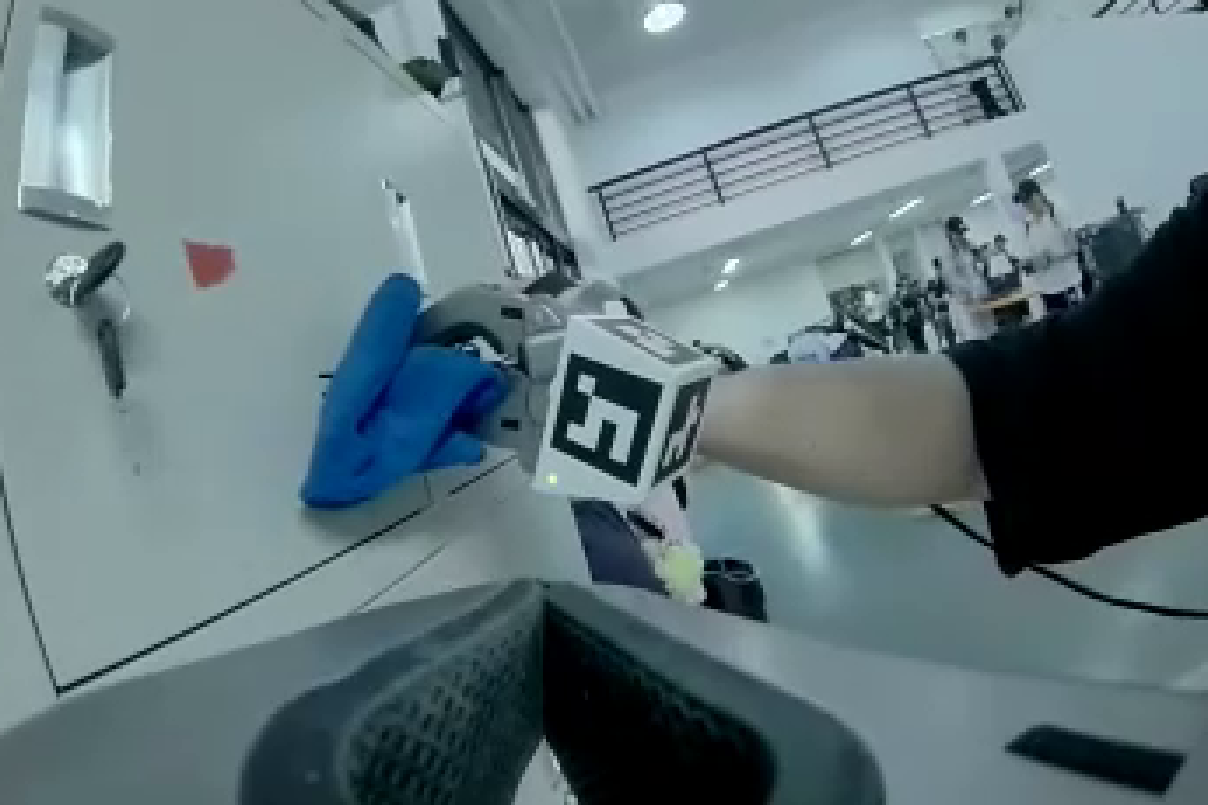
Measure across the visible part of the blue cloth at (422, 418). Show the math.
Actual size ≈ 8.6 cm
Edge pixels: (335, 381), (477, 442)
Size in pixels = sqrt((477 - 335)^2 + (442 - 381)^2) = 155 px
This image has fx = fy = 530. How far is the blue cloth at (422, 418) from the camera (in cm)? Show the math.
Depth = focal length * actual size / size in pixels = 530 * 8.6 / 155 = 29.4 cm
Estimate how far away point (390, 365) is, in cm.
28.6
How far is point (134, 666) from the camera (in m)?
0.14
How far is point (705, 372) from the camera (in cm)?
25.5
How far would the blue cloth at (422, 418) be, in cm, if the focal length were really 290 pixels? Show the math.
Depth = focal length * actual size / size in pixels = 290 * 8.6 / 155 = 16.1 cm
